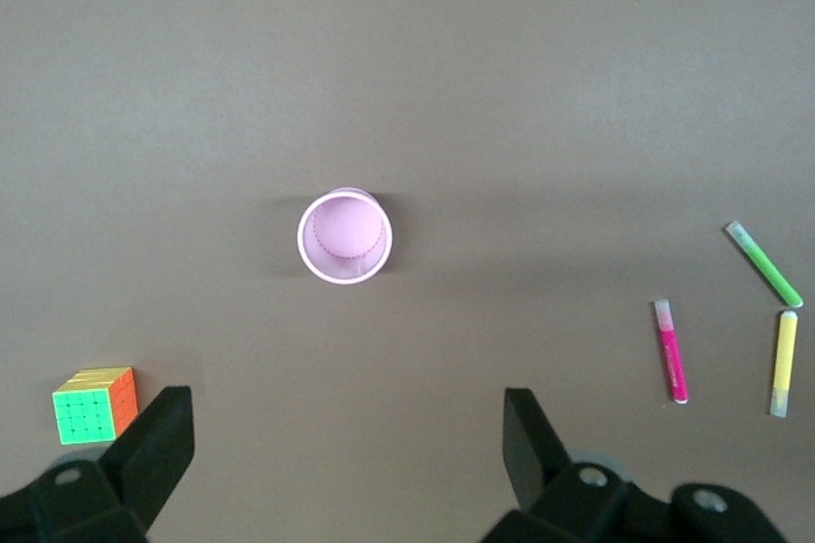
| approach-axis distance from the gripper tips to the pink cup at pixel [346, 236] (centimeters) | 43 |
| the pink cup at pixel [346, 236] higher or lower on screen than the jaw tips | higher |
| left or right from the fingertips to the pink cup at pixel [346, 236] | left |
